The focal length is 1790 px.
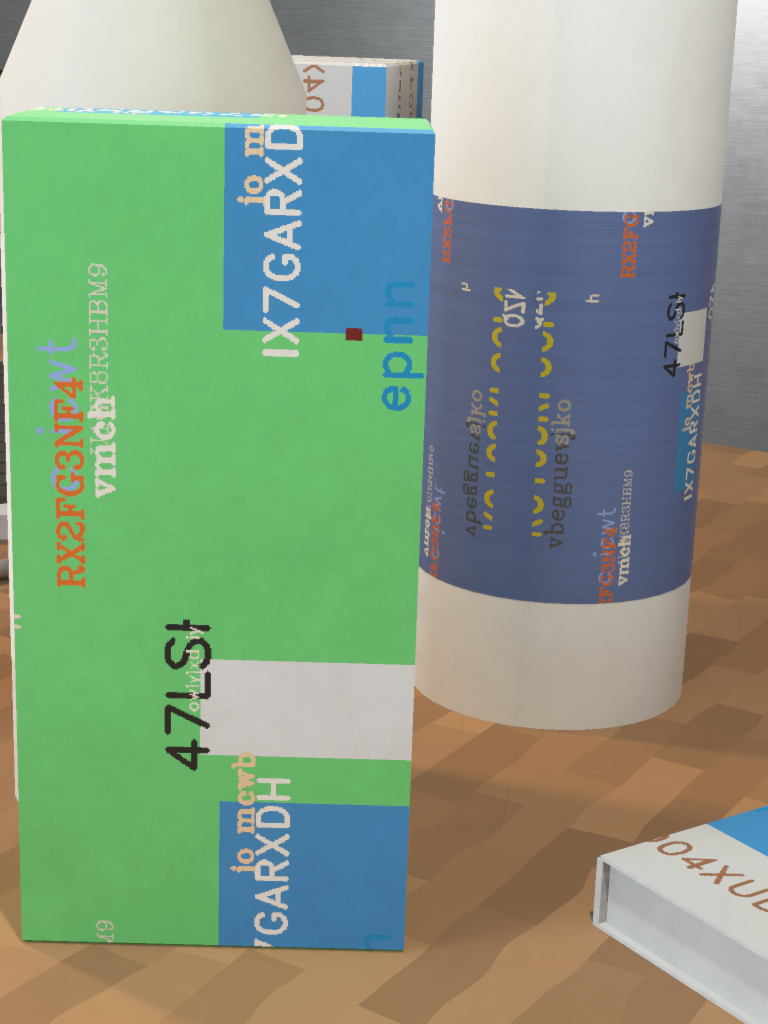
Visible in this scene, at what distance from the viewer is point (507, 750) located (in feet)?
1.71

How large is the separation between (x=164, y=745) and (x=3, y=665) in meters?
0.20

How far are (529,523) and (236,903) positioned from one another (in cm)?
16.5

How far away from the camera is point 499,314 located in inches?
20.12

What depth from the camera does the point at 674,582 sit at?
1.782 feet

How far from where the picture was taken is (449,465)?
534 mm

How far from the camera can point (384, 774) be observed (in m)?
0.40

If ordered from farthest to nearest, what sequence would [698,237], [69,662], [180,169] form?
[698,237] → [69,662] → [180,169]

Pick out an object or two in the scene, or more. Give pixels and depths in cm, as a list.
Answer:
- box [215,520]: 37.9 cm

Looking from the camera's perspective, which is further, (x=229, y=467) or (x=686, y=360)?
(x=686, y=360)

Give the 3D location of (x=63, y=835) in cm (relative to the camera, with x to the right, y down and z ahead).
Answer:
(-7.2, 7.2, 39.9)

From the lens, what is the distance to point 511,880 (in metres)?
0.44

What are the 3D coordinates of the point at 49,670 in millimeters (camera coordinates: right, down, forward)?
(-73, 34, 388)

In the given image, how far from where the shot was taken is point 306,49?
2.93 metres

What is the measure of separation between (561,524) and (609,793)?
7.9cm

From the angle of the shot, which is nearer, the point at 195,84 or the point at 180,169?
the point at 180,169

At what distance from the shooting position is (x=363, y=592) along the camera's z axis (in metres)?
0.38
